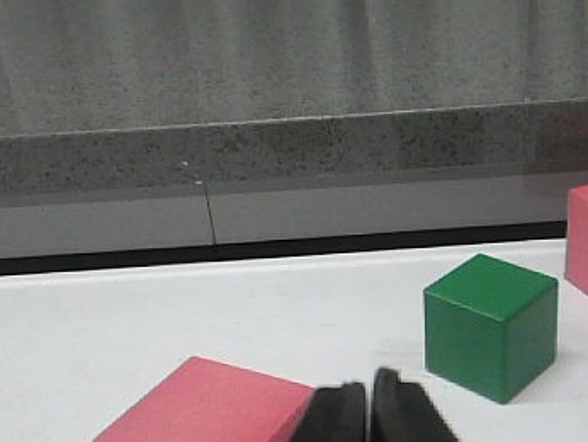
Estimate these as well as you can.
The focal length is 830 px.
Which is the more distant of the surface at [70, 118] and the surface at [172, 436]?
Answer: the surface at [70, 118]
How far is the surface at [172, 436] from the surface at [542, 145] (centimetres)?
Answer: 30.6 cm
How far are the surface at [301, 351] and the surface at [126, 288] from each other (centimetres)?
Answer: 14.2 cm
Estimate depth: the surface at [301, 351]. Give it in centimetres.
Answer: 44.8 cm
distance camera the surface at [316, 303]
Give it in centimetres.
Answer: 49.2 cm
Find the depth of the surface at [542, 145]. Give it in centimetres.
Answer: 50.3 cm
